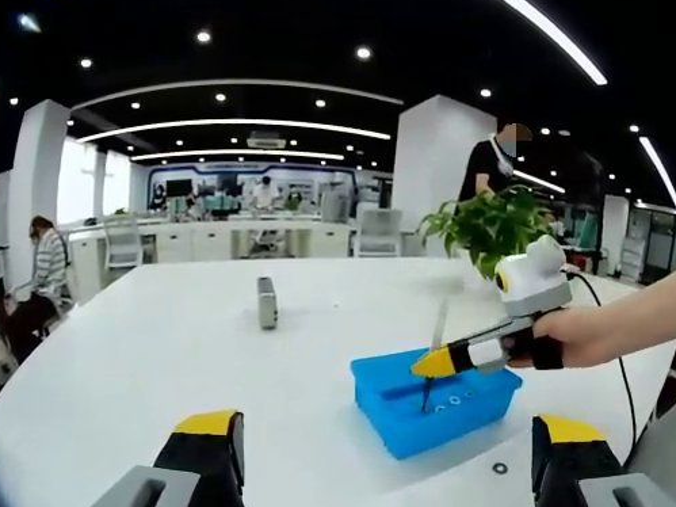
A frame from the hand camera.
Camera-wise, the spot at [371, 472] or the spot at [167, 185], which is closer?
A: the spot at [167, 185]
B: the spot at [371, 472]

B: the spot at [371, 472]

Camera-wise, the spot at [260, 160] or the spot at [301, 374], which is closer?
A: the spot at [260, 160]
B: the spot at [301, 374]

B: the spot at [301, 374]

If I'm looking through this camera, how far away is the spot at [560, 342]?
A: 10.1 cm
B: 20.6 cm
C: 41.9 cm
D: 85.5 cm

B: 20.6 cm

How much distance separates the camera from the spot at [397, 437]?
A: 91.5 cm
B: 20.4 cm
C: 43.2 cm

B: 20.4 cm

